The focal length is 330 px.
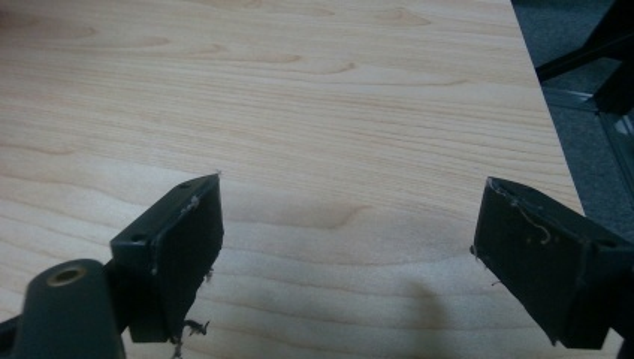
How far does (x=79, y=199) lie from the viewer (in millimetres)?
133

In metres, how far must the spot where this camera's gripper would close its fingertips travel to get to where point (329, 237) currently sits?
0.022

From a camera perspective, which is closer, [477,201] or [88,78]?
[477,201]

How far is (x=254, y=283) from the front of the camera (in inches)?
4.52

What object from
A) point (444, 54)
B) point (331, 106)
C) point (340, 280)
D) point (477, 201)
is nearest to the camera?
point (340, 280)

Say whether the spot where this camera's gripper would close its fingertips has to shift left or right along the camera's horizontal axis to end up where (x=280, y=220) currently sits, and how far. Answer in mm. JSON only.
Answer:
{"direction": "left", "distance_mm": 23}

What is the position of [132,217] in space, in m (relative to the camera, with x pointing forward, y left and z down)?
(0.128, 0.073, 0.015)

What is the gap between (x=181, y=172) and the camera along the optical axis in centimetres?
14.2

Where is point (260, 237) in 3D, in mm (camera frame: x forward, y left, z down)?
(126, 21, 22)

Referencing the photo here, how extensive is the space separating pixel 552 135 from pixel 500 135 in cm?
2.7

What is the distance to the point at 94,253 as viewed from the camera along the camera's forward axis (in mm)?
119

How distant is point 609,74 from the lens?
129.7 centimetres

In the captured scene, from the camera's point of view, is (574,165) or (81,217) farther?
(574,165)

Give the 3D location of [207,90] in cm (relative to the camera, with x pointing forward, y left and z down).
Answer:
(17.6, 5.9, -4.8)

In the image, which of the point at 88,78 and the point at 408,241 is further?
the point at 88,78

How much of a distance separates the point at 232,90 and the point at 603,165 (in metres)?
1.284

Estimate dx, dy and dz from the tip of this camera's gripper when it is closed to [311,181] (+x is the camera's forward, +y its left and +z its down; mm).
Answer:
(29, 11, -5)

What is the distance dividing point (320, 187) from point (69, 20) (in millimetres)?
212

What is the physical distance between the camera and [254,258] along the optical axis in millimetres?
120

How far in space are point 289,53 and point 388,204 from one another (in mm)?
117

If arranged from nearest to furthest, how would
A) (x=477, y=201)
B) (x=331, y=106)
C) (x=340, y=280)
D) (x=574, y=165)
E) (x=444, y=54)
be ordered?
1. (x=340, y=280)
2. (x=477, y=201)
3. (x=331, y=106)
4. (x=444, y=54)
5. (x=574, y=165)

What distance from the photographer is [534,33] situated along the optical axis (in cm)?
144.7

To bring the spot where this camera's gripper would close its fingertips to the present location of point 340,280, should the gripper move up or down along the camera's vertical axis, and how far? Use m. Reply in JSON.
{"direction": "down", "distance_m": 0.030}

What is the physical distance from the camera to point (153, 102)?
169 millimetres

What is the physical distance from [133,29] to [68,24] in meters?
0.044

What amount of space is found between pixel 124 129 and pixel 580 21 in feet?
6.674

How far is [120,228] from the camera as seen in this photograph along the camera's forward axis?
12.6 cm
